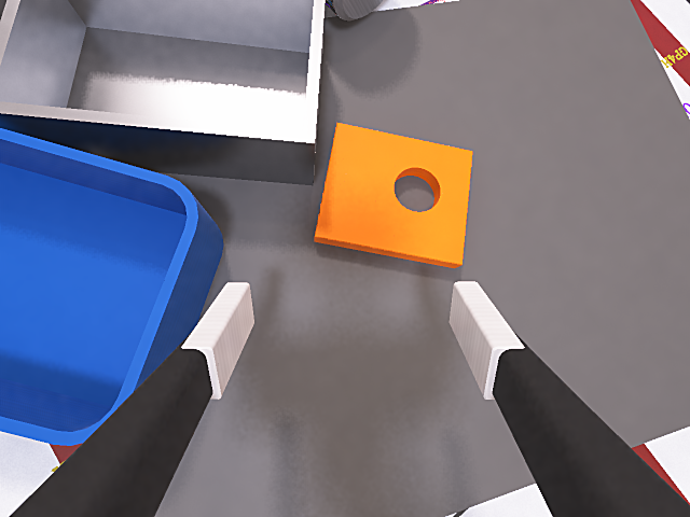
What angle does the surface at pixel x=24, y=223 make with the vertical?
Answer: 90°.
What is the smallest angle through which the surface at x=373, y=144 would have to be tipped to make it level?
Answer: 0°.
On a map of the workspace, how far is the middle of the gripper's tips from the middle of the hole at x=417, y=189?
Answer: 90 mm.
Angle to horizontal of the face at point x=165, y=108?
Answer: 0°.
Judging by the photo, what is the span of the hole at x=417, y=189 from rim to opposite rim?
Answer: 30 mm.
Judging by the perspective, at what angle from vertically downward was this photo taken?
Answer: 14°.
